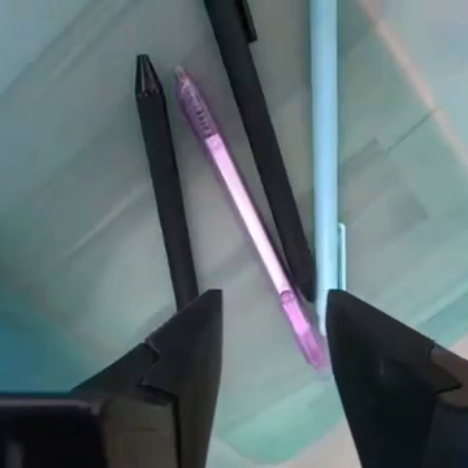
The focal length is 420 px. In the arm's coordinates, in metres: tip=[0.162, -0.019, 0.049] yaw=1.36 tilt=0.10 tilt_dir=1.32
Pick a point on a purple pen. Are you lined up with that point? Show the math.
Purple pen: at (190, 96)
Going straight down, the gripper lands at: (253, 232)
Offset right in the picture ≈ -0.022 m
Offset up in the picture ≈ 0.051 m
Picture right, in the arm's axes = (cos(yaw), sin(yaw)) = (cos(1.36), sin(1.36)) = (0.209, 0.978)
Picture up, in the arm's axes = (-sin(yaw), cos(yaw)) = (-0.978, 0.209)
Move = offset right × picture right + offset up × picture up = -0.022 × (0.209, 0.978) + 0.051 × (-0.978, 0.209) = (-0.054, -0.011) m
Goal = tip + move = (0.162, -0.019) + (-0.054, -0.011) = (0.108, -0.030) m
Length of the move = √((-0.054)² + (-0.011)²) = 0.055 m
Lined up (within 0.02 m)? 0.055 ≥ 0.02, so no
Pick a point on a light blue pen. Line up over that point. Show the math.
Light blue pen: at (328, 225)
Going straight down, the gripper lands at: (253, 232)
Offset right in the picture ≈ 0.029 m
Offset up in the picture ≈ 0.002 m
Picture right, in the arm's axes = (cos(yaw), sin(yaw)) = (cos(1.36), sin(1.36)) = (0.209, 0.978)
Picture up, in the arm's axes = (-sin(yaw), cos(yaw)) = (-0.978, 0.209)
Move = offset right × picture right + offset up × picture up = 0.029 × (0.209, 0.978) + 0.002 × (-0.978, 0.209) = (0.004, 0.029) m
Goal = tip + move = (0.162, -0.019) + (0.004, 0.029) = (0.166, 0.010) m
Length of the move = √(0.004² + 0.029²) = 0.029 m
Lined up before the move (within 0.02 m)? 0.029 ≥ 0.02, so no
